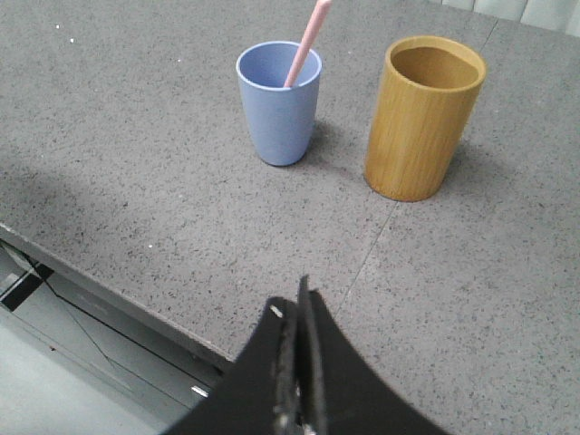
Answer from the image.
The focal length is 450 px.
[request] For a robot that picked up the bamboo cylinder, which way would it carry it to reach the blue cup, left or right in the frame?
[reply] Left
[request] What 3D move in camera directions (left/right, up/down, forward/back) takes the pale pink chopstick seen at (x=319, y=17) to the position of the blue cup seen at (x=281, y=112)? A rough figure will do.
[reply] 0.03 metres left / 0.04 metres down / 0.10 metres forward
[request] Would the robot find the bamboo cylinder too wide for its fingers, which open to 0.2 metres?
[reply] No
